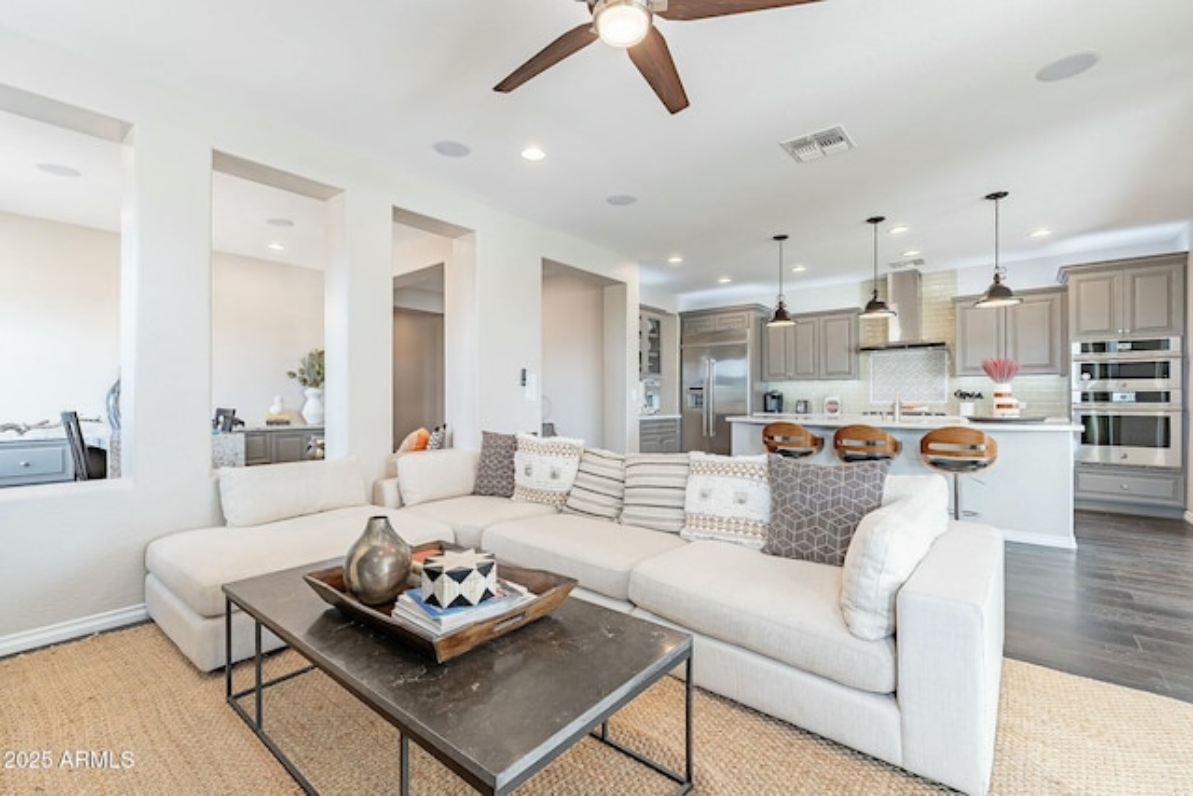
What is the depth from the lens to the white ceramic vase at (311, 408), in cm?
561.9
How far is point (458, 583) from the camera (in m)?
1.44
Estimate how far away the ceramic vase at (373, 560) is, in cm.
159.5
